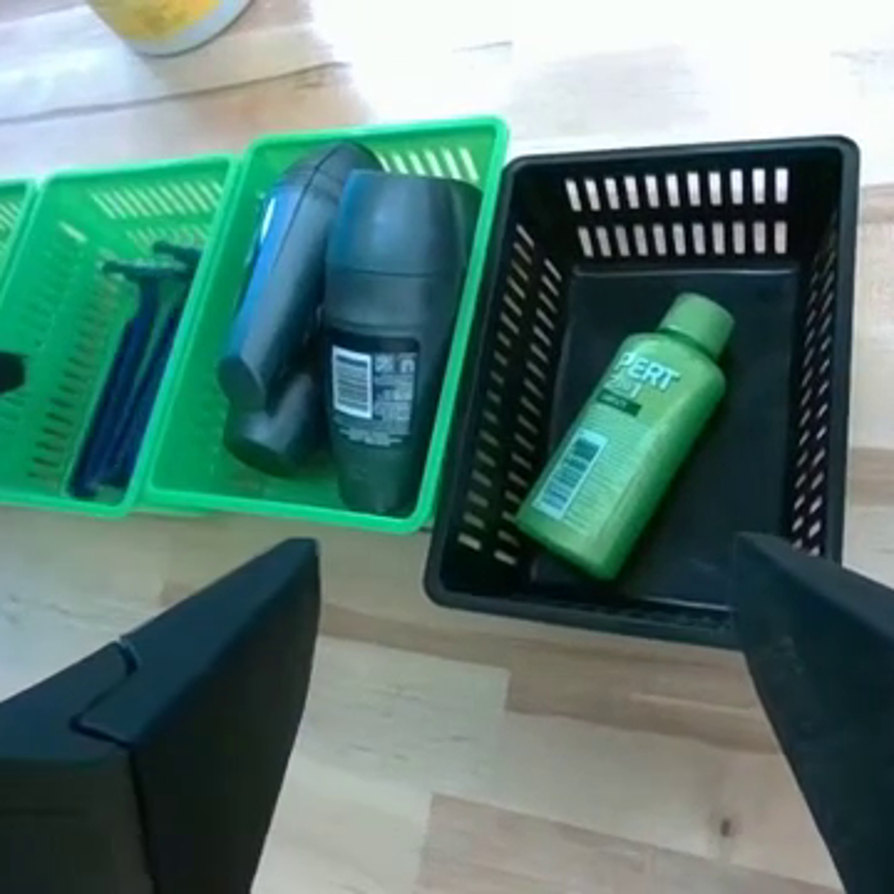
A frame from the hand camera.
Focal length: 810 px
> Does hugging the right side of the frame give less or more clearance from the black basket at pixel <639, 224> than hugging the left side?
Less
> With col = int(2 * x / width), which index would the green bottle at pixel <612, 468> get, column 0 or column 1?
Column 1
